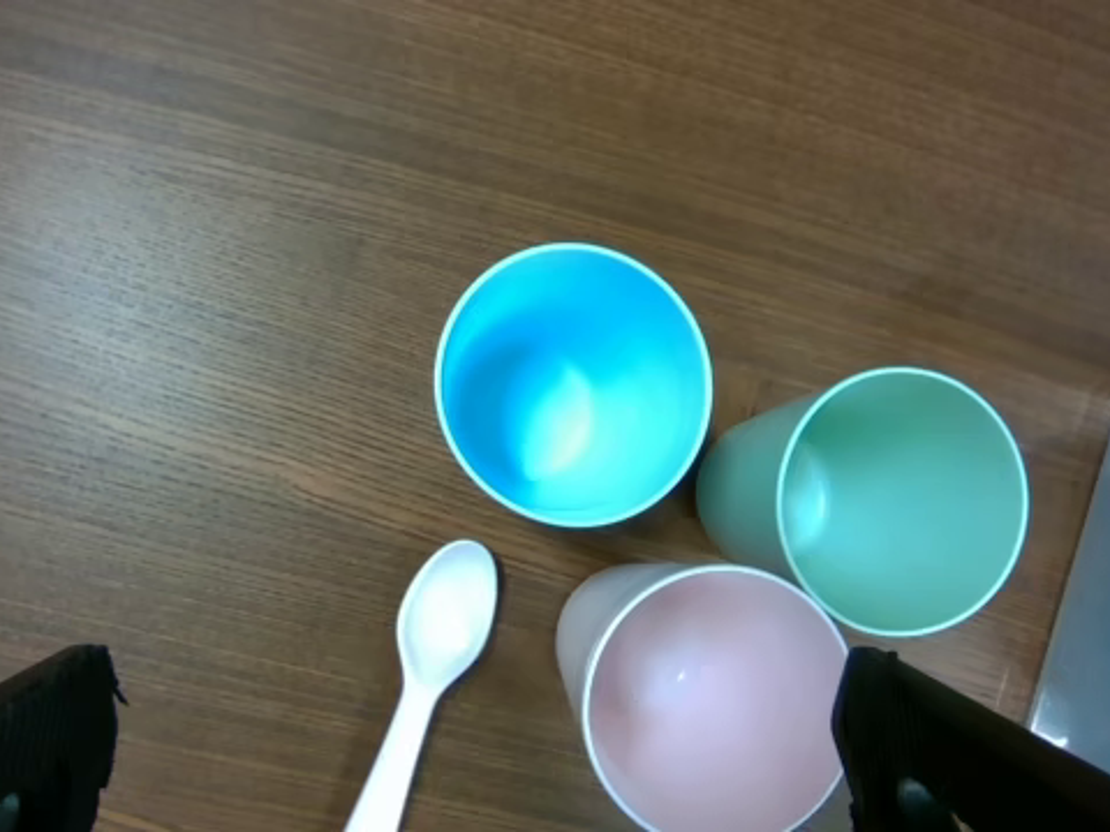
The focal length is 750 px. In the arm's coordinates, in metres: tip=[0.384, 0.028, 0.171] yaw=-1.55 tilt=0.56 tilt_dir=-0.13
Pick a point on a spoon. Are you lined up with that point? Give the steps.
Spoon: at (445, 620)
Where the gripper would land: (427, 559)
Gap right in the picture ≈ 0.007 m
Gap up in the picture ≈ -0.021 m
Picture right, in the arm's axes = (cos(yaw), sin(yaw)) = (cos(-1.55), sin(-1.55)) = (0.021, -1.000)
Picture up, in the arm's axes = (-sin(yaw), cos(yaw)) = (1.000, 0.021)
Move = gap right · picture right + gap up · picture up = 0.007 · (0.021, -1.000) + (-0.021) · (1.000, 0.021) = (-0.021, -0.007) m
Goal = tip + move = (0.384, 0.028) + (-0.021, -0.007) = (0.363, 0.021) m
Distance to move = √((-0.021)² + (-0.007)²) = 0.022 m
Lined up (within 0.02 m)? 0.022 ≥ 0.02, so no
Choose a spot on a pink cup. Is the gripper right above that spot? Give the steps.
Pink cup: at (701, 650)
Where the gripper would land: (427, 559)
Gap right in the picture ≈ 0.092 m
Gap up in the picture ≈ -0.028 m
Picture right, in the arm's axes = (cos(yaw), sin(yaw)) = (cos(-1.55), sin(-1.55)) = (0.021, -1.000)
Picture up, in the arm's axes = (-sin(yaw), cos(yaw)) = (1.000, 0.021)
Move = gap right · picture right + gap up · picture up = 0.092 · (0.021, -1.000) + (-0.028) · (1.000, 0.021) = (-0.026, -0.093) m
Goal = tip + move = (0.384, 0.028) + (-0.026, -0.093) = (0.358, -0.065) m
Distance to move = √((-0.026)² + (-0.093)²) = 0.097 m
Lined up (within 0.02 m)? 0.097 ≥ 0.02, so no
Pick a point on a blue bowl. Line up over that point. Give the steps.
Blue bowl: at (574, 359)
Where the gripper would land: (427, 559)
Gap right in the picture ≈ 0.053 m
Gap up in the picture ≈ 0.074 m
Picture right, in the arm's axes = (cos(yaw), sin(yaw)) = (cos(-1.55), sin(-1.55)) = (0.021, -1.000)
Picture up, in the arm's axes = (-sin(yaw), cos(yaw)) = (1.000, 0.021)
Move = gap right · picture right + gap up · picture up = 0.053 · (0.021, -1.000) + 0.074 · (1.000, 0.021) = (0.075, -0.051) m
Goal = tip + move = (0.384, 0.028) + (0.075, -0.051) = (0.459, -0.023) m
Distance to move = √(0.075² + (-0.051)²) = 0.091 m
Lined up before the move (within 0.02 m)? 0.091 ≥ 0.02, so no
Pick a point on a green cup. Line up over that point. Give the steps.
Green cup: at (866, 484)
Where the gripper would land: (427, 559)
Gap right in the picture ≈ 0.159 m
Gap up in the picture ≈ 0.030 m
Picture right, in the arm's axes = (cos(yaw), sin(yaw)) = (cos(-1.55), sin(-1.55)) = (0.021, -1.000)
Picture up, in the arm's axes = (-sin(yaw), cos(yaw)) = (1.000, 0.021)
Move = gap right · picture right + gap up · picture up = 0.159 · (0.021, -1.000) + 0.030 · (1.000, 0.021) = (0.033, -0.158) m
Goal = tip + move = (0.384, 0.028) + (0.033, -0.158) = (0.417, -0.130) m
Distance to move = √(0.033² + (-0.158)²) = 0.161 m
Lined up before the move (within 0.02 m)? 0.161 ≥ 0.02, so no
